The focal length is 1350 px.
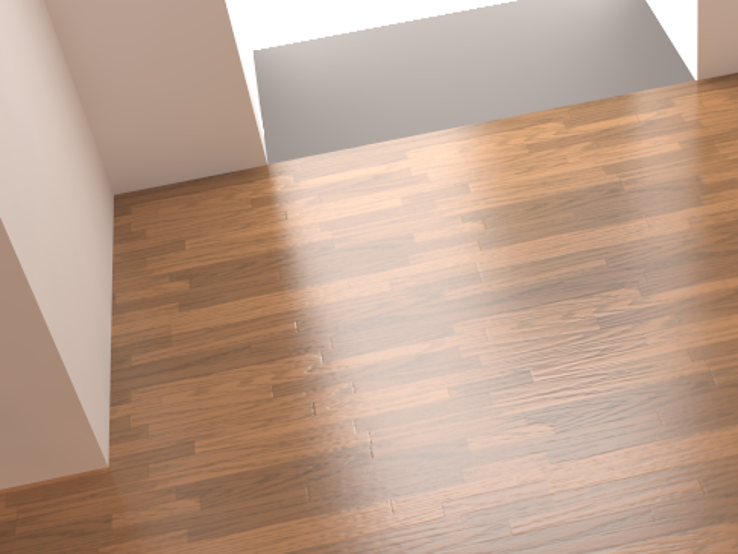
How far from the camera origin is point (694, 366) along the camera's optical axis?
3060mm

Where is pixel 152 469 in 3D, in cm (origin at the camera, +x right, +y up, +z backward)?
(-49, -44, -309)

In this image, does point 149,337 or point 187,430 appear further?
point 149,337

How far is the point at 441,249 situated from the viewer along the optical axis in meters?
3.56

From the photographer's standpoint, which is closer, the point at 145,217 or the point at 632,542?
the point at 632,542

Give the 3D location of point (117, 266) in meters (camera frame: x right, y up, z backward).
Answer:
(-0.67, 0.02, -3.73)

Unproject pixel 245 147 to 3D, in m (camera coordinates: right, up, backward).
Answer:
(-0.35, 0.37, -3.97)

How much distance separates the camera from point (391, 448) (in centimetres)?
302

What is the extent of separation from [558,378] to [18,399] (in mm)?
1198

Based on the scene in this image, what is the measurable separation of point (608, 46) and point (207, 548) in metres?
2.60

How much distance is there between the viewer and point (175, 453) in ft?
10.2

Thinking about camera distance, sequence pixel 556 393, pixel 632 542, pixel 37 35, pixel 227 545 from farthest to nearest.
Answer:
pixel 37 35, pixel 556 393, pixel 227 545, pixel 632 542

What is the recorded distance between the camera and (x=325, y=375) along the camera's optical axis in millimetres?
3246

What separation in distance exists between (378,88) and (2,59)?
1907 mm

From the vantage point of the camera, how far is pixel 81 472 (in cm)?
312

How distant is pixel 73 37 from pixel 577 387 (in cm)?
166

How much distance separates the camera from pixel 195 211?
388 cm

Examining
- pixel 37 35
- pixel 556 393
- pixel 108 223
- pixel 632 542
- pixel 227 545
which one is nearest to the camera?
pixel 632 542

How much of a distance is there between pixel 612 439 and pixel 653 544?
0.31 m

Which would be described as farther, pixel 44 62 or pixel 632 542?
pixel 44 62

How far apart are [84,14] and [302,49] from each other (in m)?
1.07

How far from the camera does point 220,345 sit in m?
3.40

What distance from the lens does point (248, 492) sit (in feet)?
9.79
